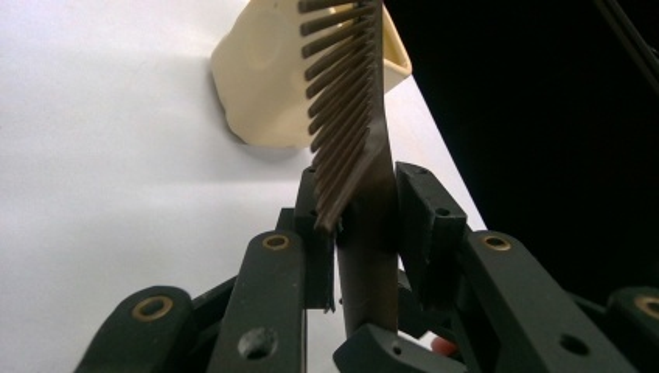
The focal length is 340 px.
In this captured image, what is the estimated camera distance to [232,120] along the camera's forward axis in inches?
8.83

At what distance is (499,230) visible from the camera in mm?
1113

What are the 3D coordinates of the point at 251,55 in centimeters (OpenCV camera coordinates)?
(-4.8, -8.0, 20.6)

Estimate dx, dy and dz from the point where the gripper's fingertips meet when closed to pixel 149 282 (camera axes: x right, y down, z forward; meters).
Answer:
(-0.096, 0.044, 0.049)

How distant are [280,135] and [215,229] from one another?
0.078 meters

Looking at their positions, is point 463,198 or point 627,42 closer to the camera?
point 463,198

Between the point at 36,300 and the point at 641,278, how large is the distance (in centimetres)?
122.8

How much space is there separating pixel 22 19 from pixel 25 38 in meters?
0.012

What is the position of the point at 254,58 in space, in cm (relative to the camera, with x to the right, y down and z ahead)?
(-4.6, -7.8, 20.4)

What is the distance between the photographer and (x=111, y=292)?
5.80 inches

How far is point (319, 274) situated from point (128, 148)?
14.8cm

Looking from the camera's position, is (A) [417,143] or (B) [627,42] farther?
(B) [627,42]

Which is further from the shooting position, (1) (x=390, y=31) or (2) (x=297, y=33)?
(1) (x=390, y=31)

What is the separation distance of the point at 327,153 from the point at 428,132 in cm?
47.6

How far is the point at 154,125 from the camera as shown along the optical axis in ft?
0.648

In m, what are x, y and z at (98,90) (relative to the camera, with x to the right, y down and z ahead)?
(-0.125, -0.052, 0.182)

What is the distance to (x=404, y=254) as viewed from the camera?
0.314ft

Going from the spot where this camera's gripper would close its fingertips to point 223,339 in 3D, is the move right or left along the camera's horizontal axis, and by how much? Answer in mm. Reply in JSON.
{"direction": "left", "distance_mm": 26}

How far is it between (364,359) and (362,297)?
0.80 inches

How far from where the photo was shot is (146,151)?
0.614 ft

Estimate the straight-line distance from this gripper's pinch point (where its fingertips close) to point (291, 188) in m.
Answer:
0.151

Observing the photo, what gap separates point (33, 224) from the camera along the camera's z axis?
0.454 feet

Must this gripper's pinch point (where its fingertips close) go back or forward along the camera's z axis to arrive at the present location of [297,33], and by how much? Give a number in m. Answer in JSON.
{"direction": "forward", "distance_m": 0.070}

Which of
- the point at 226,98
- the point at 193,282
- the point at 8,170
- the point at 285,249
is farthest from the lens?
the point at 226,98

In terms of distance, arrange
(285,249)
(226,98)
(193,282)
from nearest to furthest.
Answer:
(285,249), (193,282), (226,98)

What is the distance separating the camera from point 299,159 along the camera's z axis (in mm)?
279

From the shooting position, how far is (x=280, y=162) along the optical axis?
0.261m
